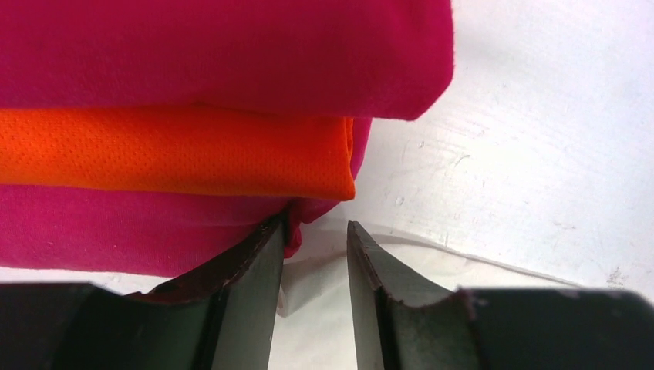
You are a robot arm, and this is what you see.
Of point (601, 274) and the magenta t-shirt near (216, 46), which has the smaller depth?
Answer: The magenta t-shirt near (216, 46).
Give the depth of point (447, 60) relative to the camera.
Answer: 8.3 centimetres.
Estimate the distance from the camera to point (264, 354).
Answer: 10.7 centimetres.
How much distance separates the camera from point (591, 132)?
Answer: 17.7 centimetres.
Is point (50, 57) farther from the camera than point (595, 102)?
Answer: No.
